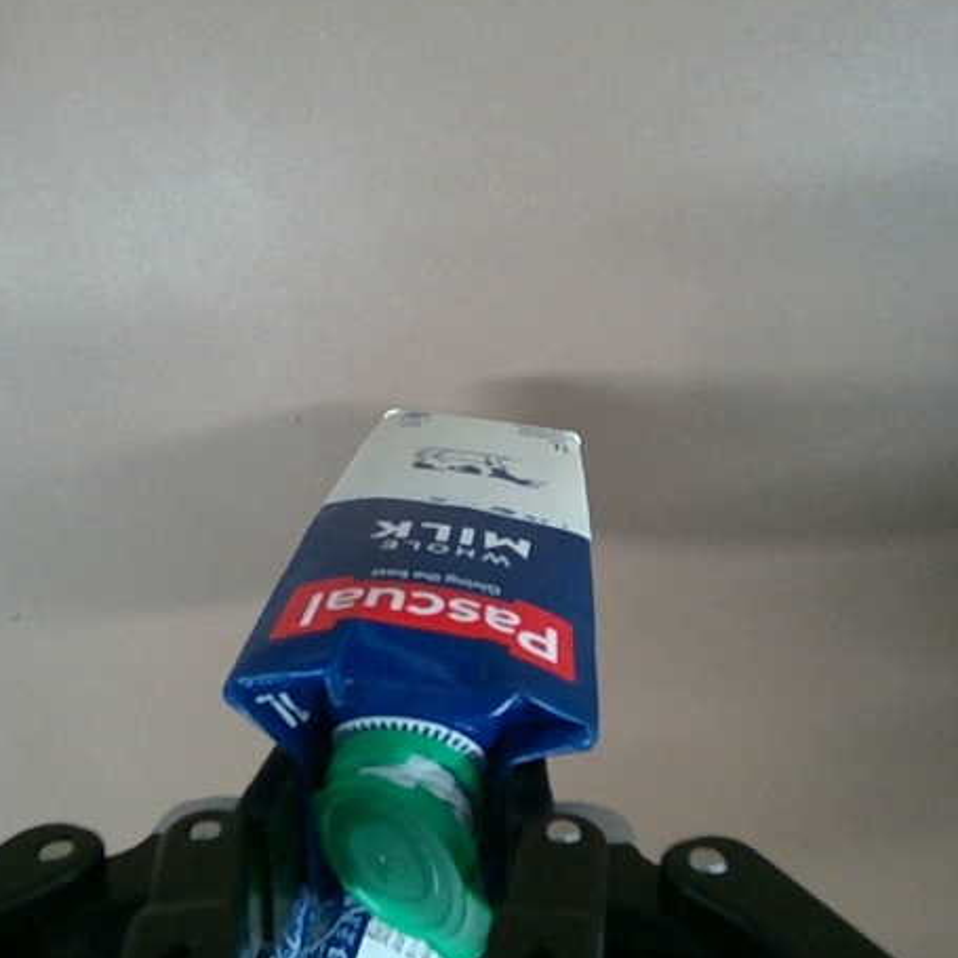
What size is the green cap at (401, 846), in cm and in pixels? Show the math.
Real size ≈ 3.2 cm
Edge pixels: (391, 730), (409, 933)
Size in pixels = √((409 − 391)² + (933 − 730)²) = 204 px
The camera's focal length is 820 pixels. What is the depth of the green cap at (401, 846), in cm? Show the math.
Depth = focal length × real size ÷ size in pixels = 820 × 3.2 ÷ 204 = 12.9 cm
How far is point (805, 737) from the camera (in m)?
0.441
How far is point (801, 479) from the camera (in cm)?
39.6
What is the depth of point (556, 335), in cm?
38.3
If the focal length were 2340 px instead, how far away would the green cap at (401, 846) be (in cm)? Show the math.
Depth = focal length × real size ÷ size in pixels = 2340 × 3.2 ÷ 204 = 36.7 cm
